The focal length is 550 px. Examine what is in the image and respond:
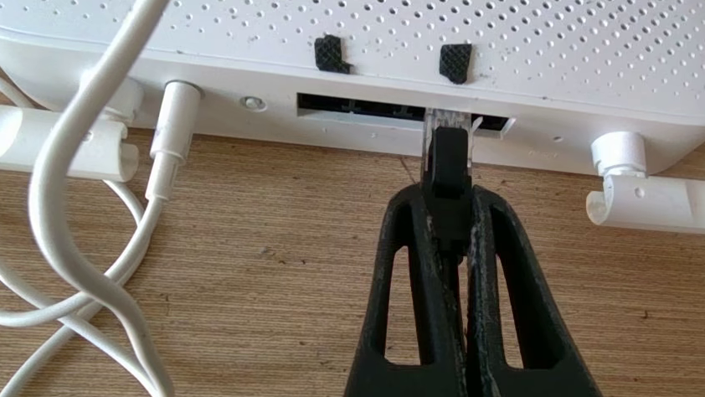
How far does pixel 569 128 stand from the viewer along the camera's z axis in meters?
0.143

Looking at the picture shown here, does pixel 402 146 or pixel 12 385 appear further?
pixel 402 146

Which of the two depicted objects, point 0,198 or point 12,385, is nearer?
point 12,385

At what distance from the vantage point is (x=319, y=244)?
0.498 ft

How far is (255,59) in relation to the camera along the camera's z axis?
13.3 cm

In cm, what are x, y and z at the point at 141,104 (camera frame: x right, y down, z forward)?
(-5.4, -2.4, 14.9)

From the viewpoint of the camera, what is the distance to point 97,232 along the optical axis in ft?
0.493

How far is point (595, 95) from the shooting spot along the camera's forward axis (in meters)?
0.136

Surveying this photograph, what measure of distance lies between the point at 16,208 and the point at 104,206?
0.022 meters

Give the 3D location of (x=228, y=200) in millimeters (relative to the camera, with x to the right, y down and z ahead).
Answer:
(-34, 1, 156)

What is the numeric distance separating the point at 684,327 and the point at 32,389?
17.2 cm

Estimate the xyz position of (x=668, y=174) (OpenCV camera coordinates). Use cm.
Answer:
(10.3, -0.8, 16.9)

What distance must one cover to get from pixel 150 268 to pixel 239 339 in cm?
3.0

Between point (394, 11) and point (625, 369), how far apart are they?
0.115 meters

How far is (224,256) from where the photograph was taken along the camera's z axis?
0.149 meters

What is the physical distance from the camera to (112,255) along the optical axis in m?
0.148

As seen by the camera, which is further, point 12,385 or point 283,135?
point 283,135

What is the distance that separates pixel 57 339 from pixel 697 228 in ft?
0.537

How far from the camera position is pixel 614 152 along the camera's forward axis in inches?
5.54

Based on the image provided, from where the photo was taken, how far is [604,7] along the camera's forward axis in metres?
0.144
